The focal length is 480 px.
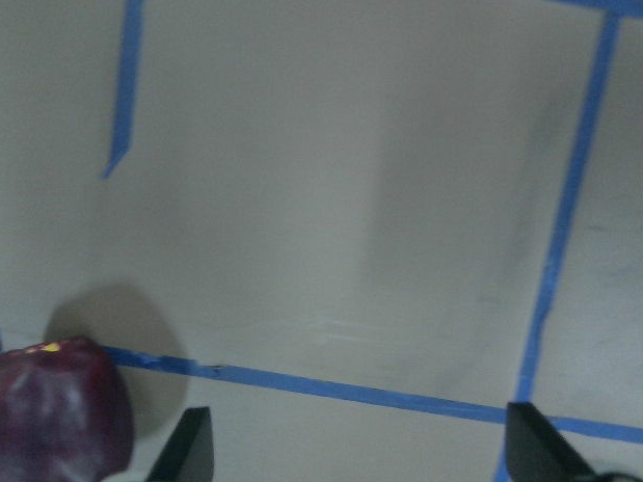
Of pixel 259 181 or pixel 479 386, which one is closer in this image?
pixel 259 181

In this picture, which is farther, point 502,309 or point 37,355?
point 502,309

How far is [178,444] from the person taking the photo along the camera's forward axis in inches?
4.83

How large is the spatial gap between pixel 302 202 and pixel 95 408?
14.5 cm

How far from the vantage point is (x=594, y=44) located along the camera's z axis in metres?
0.253

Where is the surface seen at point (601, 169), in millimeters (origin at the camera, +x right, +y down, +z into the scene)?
(153, -39, 263)

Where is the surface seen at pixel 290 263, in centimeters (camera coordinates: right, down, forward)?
(-1.7, 1.2, 26.6)

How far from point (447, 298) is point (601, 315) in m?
0.091

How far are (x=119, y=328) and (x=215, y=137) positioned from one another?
0.119 metres

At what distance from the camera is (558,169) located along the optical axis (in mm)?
262

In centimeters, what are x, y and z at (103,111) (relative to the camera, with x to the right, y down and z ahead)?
(-11.3, -6.7, 25.1)

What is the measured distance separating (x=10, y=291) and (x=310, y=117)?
190mm

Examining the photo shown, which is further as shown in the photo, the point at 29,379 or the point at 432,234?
the point at 432,234

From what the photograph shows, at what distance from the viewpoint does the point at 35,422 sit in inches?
8.77

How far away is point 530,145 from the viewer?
260 millimetres

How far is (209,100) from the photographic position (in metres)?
0.251

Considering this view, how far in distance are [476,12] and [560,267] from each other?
0.475 ft

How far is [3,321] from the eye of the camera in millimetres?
268

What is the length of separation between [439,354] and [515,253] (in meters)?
0.071

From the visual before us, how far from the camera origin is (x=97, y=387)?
234 millimetres

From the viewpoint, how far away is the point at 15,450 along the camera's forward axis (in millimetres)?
222
